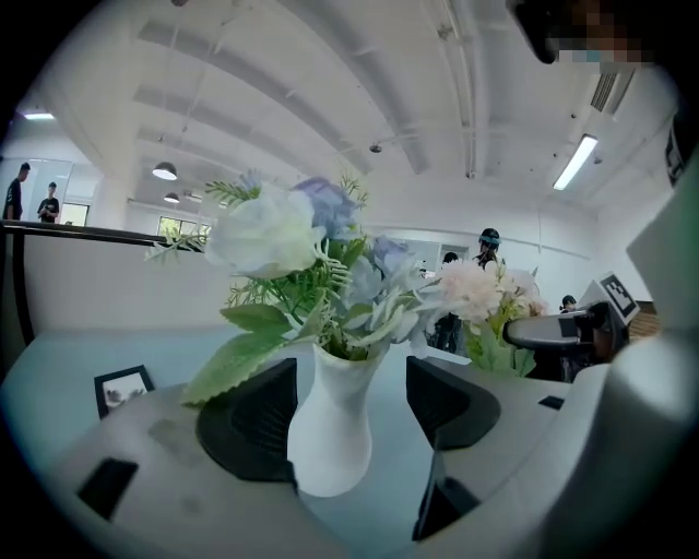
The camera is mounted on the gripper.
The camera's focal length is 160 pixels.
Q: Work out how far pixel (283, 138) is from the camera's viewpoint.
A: About 116.8 in
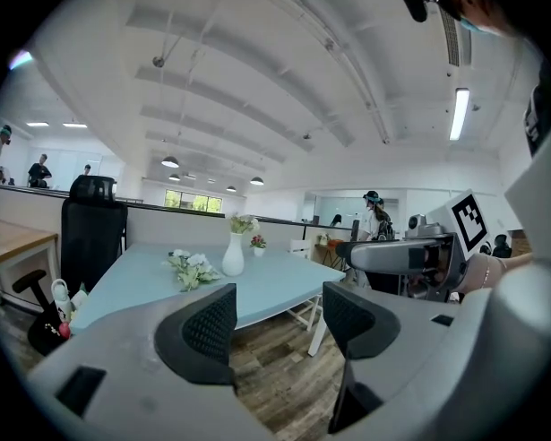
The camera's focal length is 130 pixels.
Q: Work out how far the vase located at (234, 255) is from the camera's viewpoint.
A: About 23.3 in
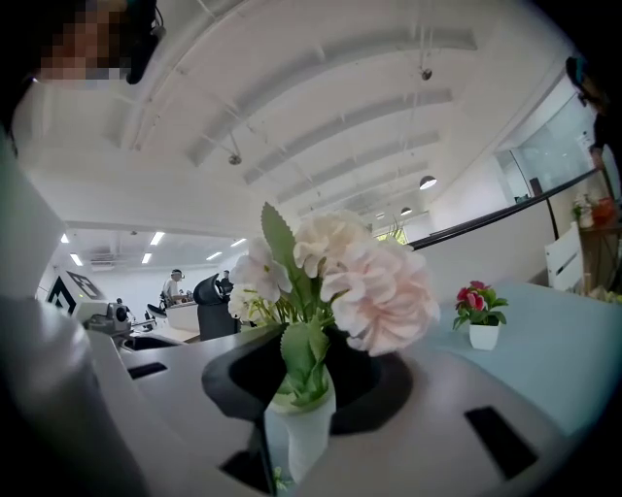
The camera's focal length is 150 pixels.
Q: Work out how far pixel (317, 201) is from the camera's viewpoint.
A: About 215.2 in
